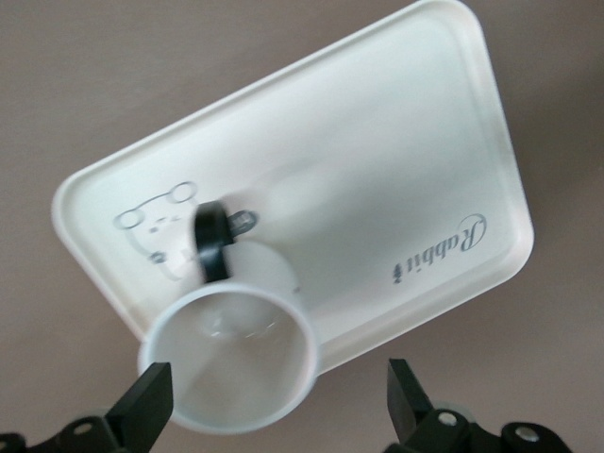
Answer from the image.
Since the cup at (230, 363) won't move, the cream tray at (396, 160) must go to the left in the image to meet it.
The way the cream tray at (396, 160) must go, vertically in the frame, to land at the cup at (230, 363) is down.
